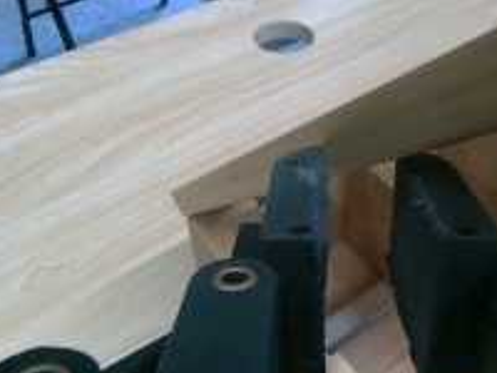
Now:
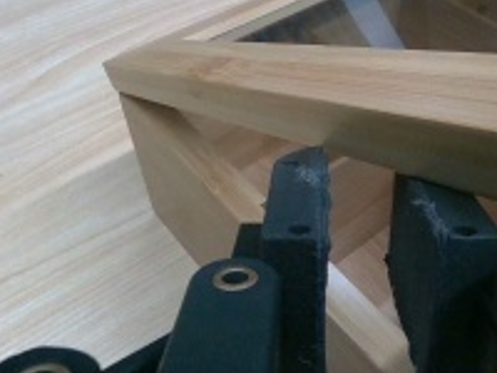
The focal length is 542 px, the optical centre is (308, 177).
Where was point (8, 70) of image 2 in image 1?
[66, 154]
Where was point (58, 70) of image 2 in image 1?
[112, 156]
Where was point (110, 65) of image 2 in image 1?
[180, 193]
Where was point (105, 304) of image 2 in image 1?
out of view
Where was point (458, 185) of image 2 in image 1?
on the gripper
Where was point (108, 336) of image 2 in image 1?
out of view
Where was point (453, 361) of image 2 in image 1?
on the gripper
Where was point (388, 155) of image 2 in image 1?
on the gripper
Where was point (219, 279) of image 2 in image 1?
on the gripper
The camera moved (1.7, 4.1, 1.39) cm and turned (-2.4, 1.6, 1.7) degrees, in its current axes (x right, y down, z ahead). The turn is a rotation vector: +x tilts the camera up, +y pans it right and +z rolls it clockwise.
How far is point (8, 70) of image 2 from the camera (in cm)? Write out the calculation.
In image 1: (66, 154)
Lens distortion: small
Without the rotation = (66, 154) rotated by (2.4, -1.6, -1.7) degrees = (46, 138)
Parallax in y = 138 - 70 = 68 px
Pixels from centre = 138 - 177 = -39 px
Depth = (focal length * move down - pixels from centre * move ahead) / parallax = (542 * 4.1 - (-39) * 1.39) / 68 = (2222.2 - (-54.21)) / 68 = 2276.41 / 68 = 33.5 cm
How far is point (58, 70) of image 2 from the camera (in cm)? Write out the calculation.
In image 1: (112, 156)
Lens distortion: small
Without the rotation = (112, 156) rotated by (2.4, -1.6, -1.7) degrees = (93, 139)
Parallax in y = 139 - 70 = 69 px
Pixels from centre = 139 - 177 = -38 px
Depth = (focal length * move down - pixels from centre * move ahead) / parallax = (542 * 4.1 - (-38) * 1.39) / 69 = (2222.2 - (-52.82)) / 69 = 2275.02 / 69 = 33.0 cm
